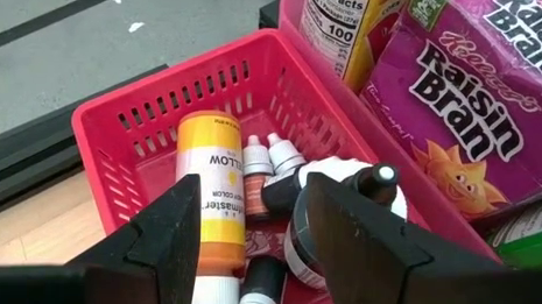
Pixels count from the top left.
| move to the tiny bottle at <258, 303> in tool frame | Right: 7 mm, down: 65 mm, forward: 20 mm |
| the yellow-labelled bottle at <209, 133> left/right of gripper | Left |
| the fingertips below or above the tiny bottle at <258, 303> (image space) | Above |
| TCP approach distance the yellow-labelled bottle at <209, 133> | 78 mm |
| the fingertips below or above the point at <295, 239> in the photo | Above |
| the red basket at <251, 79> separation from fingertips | 107 mm |
